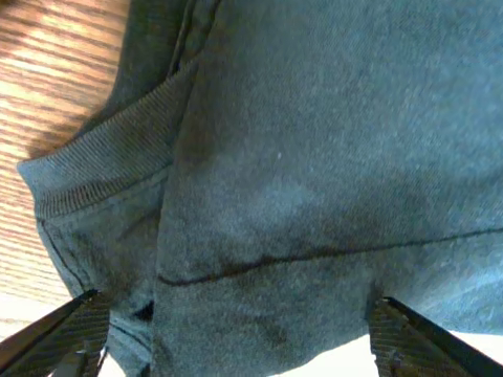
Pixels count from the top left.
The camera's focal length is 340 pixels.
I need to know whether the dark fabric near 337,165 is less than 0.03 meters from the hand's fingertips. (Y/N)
N

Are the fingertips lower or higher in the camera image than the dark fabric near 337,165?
lower

